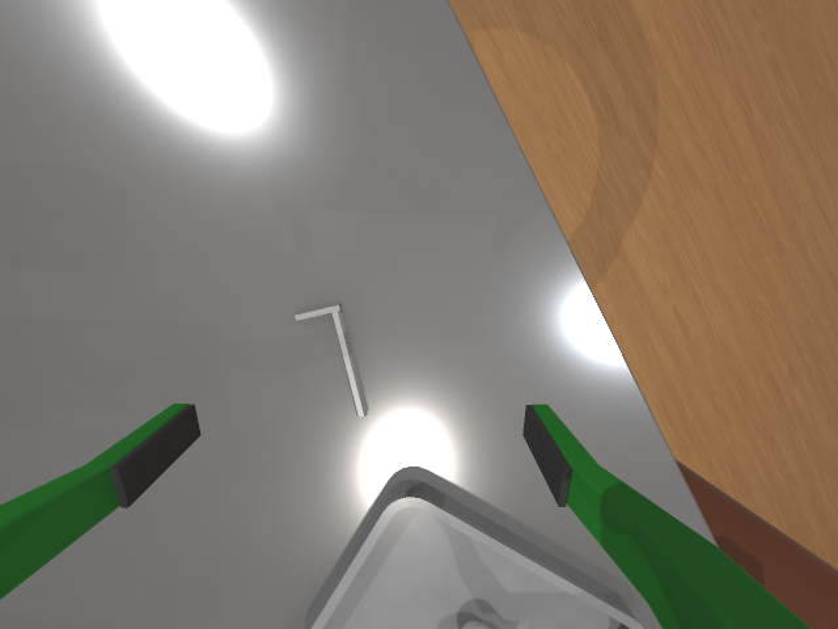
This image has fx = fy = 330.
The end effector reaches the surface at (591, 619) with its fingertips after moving thirteen centimetres to the right, nineteen centimetres down and six centimetres forward.
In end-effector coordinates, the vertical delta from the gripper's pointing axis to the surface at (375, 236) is five centimetres up.
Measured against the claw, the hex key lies left.
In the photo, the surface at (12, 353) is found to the left of the gripper.
